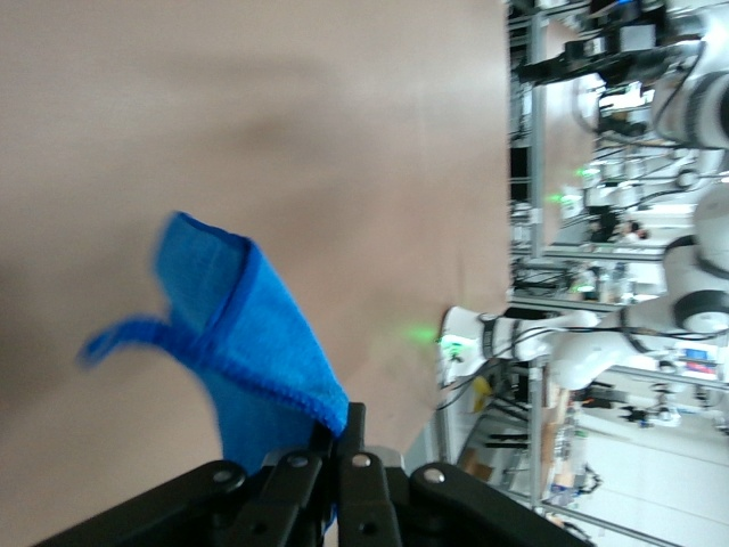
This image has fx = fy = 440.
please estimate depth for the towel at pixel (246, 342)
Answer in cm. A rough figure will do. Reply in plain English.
The towel at pixel (246, 342) appears at a camera distance of 21 cm.

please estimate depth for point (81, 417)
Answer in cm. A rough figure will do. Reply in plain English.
Point (81, 417) appears at a camera distance of 44 cm.

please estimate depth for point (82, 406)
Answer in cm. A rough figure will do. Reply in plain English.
Point (82, 406) appears at a camera distance of 44 cm.

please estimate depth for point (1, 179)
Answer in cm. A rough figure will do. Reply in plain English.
Point (1, 179) appears at a camera distance of 37 cm.

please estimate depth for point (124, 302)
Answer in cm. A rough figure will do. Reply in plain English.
Point (124, 302) appears at a camera distance of 47 cm.

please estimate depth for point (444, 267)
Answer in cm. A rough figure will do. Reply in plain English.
Point (444, 267) appears at a camera distance of 122 cm.

